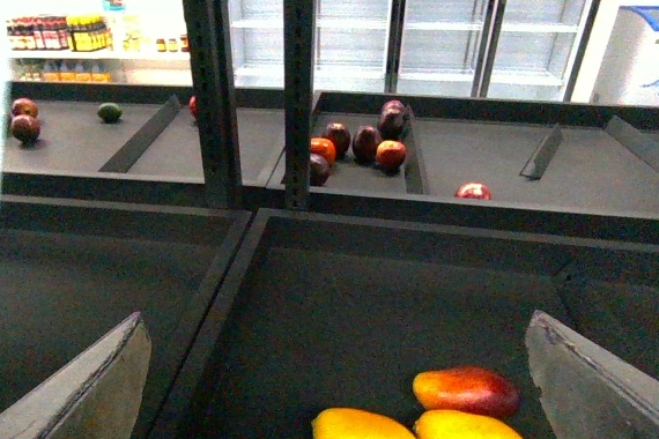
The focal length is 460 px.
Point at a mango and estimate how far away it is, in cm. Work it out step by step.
Location: (475, 389)
Endpoints: (413, 383), (519, 396)
Size in the image = √((519 − 413)² + (396 − 383)²) = 107 px
Real size ≈ 12.2 cm
Distance from the camera = focal length × real size / size in the image = 460 × 12.2 / 107 = 52.4 cm
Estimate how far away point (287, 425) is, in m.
0.547
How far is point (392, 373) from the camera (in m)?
0.606
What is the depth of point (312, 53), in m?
0.744
